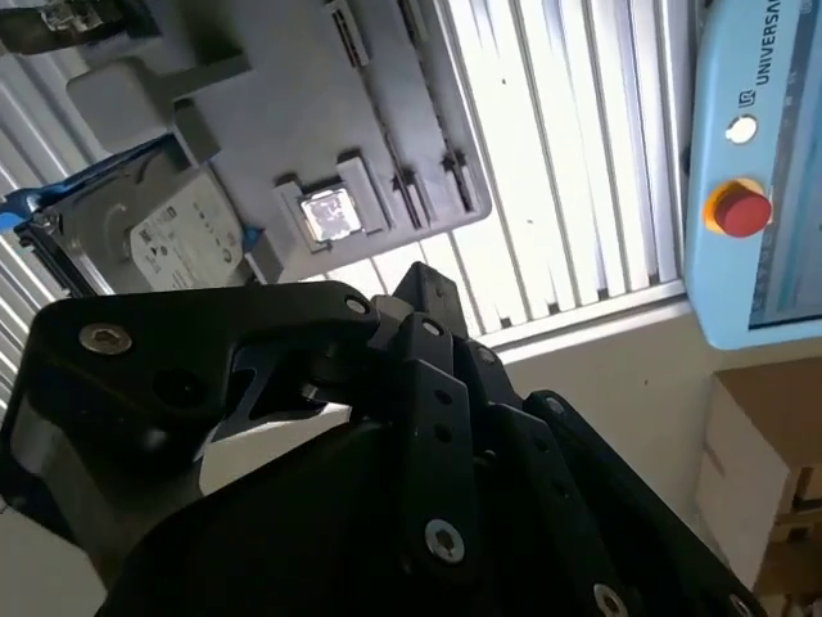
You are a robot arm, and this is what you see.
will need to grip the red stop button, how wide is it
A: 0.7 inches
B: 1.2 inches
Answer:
B
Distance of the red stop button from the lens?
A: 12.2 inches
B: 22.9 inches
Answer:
A
